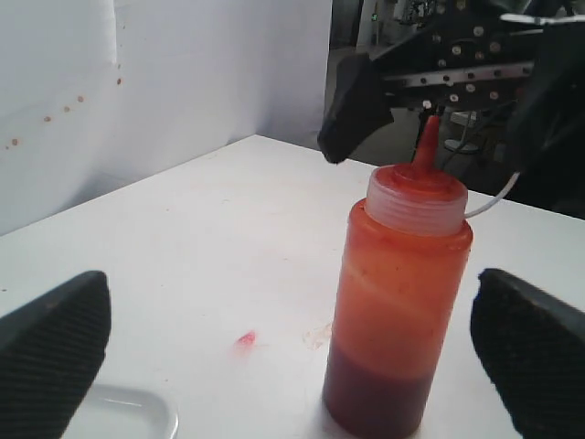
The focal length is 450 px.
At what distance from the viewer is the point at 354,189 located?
678mm

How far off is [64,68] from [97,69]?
0.135 feet

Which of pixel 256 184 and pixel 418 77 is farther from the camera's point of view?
pixel 256 184

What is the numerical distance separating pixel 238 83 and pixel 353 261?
0.562 metres

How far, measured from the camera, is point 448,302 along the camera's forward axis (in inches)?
10.37

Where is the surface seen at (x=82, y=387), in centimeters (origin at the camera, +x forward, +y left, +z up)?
(9.6, 4.4, -4.0)

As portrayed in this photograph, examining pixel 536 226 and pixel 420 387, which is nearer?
pixel 420 387

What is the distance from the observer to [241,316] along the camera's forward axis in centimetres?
40.5

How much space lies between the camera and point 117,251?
1.582ft

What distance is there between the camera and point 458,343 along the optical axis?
1.291 feet

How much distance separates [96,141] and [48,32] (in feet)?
0.459

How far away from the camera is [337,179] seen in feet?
2.315

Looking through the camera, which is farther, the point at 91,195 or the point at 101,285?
the point at 91,195

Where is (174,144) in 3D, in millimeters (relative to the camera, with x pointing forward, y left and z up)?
(686, 178, 84)

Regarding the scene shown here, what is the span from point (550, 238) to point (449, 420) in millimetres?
362

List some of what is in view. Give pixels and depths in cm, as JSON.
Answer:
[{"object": "bottle", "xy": [398, 312], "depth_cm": 25.8}]

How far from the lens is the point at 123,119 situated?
1.948ft

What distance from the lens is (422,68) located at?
10.24 inches
